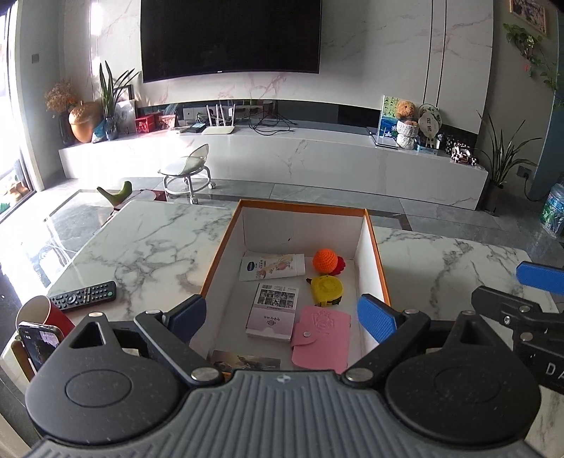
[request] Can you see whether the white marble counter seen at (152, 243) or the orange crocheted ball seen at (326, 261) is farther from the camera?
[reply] the white marble counter
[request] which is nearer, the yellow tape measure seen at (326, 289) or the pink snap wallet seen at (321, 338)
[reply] the pink snap wallet
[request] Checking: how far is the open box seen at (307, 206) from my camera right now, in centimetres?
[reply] about 43.2 centimetres
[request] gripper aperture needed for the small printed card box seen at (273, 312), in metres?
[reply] about 0.064 metres
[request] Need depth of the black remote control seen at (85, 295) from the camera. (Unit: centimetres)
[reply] about 37.4 centimetres
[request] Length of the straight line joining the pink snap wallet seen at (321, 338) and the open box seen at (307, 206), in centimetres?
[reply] about 21.1 centimetres
